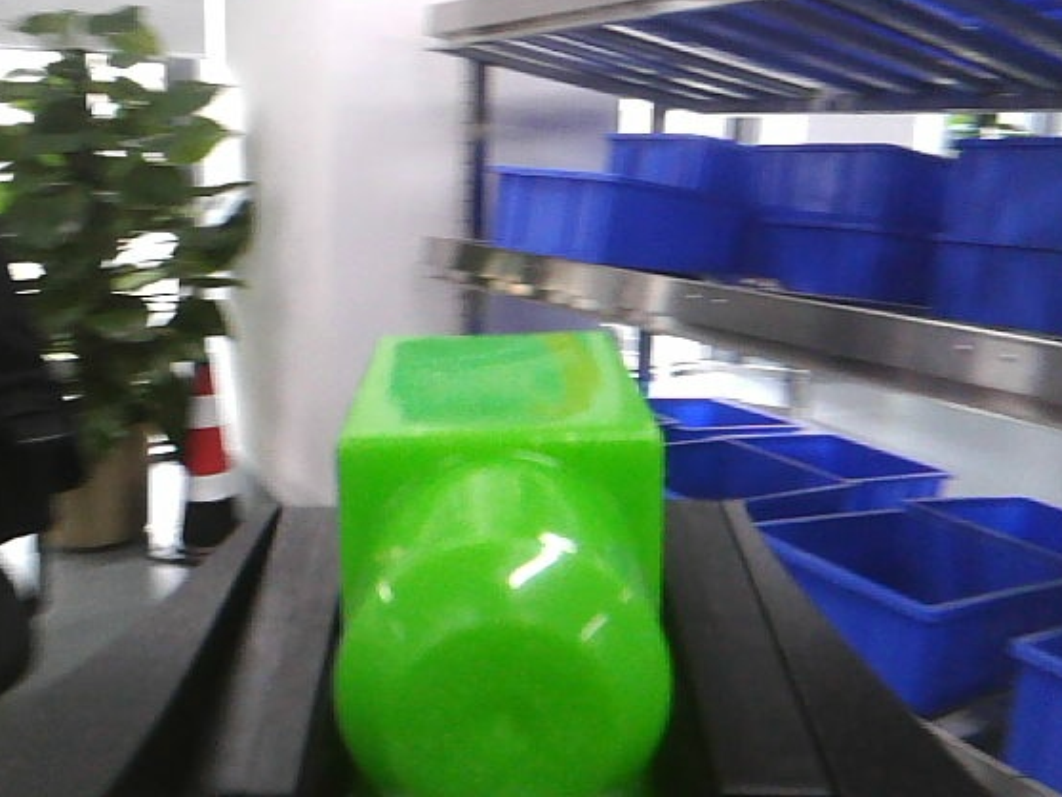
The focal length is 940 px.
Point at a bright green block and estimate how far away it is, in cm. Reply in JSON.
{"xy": [502, 531], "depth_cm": 7.8}
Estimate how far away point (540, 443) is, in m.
0.09
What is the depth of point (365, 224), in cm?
268.7
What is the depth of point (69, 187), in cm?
275.9
